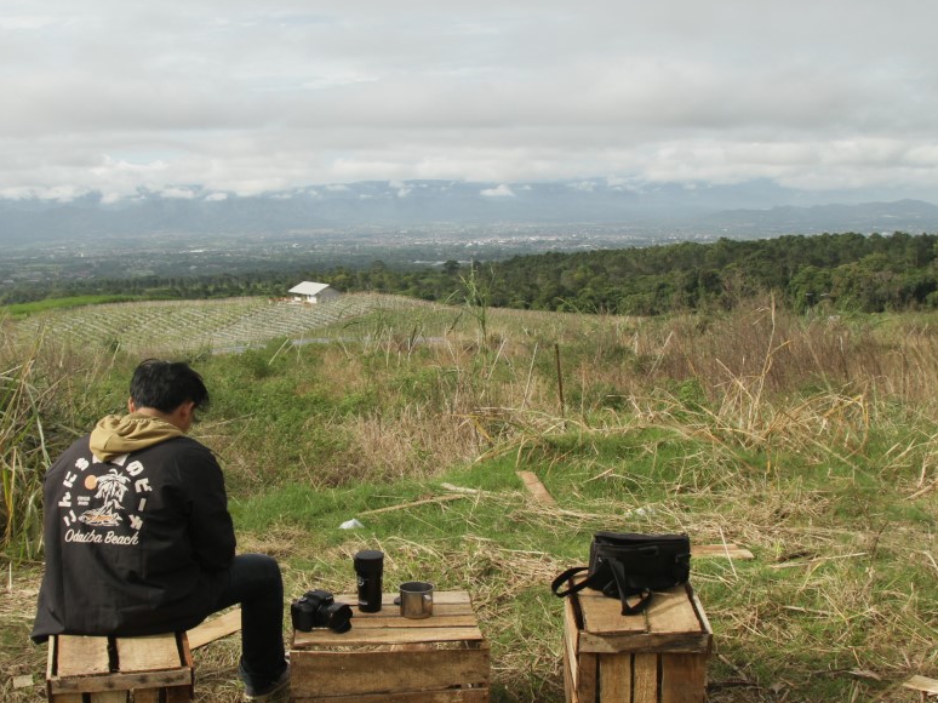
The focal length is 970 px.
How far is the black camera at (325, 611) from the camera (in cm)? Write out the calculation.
Edges: (290, 611), (352, 611)
True size ≈ 22.8 cm
Apparent size = 352 − 290 = 62 px
Distance from the camera = focal length × true size ÷ apparent size = 970 × 22.8 ÷ 62 = 356.7 cm
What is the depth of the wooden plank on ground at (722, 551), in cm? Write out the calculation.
Edges: (691, 551), (752, 552)
True size ≈ 34.6 cm
Apparent size = √((752 − 691)² + (552 − 551)²) = 61 px
Distance from the camera = focal length × true size ÷ apparent size = 970 × 34.6 ÷ 61 = 550.2 cm
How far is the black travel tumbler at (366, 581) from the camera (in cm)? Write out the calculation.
Edges: (368, 549), (368, 612)
True size ≈ 24.3 cm
Apparent size = 612 − 549 = 63 px
Distance from the camera = focal length × true size ÷ apparent size = 970 × 24.3 ÷ 63 = 374.1 cm
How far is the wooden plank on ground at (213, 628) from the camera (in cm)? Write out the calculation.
Edges: (186, 642), (240, 617)
True size ≈ 27.6 cm
Apparent size = √((240 − 186)² + (642 − 617)²) = 60 px
Distance from the camera = focal length × true size ÷ apparent size = 970 × 27.6 ÷ 60 = 446.2 cm
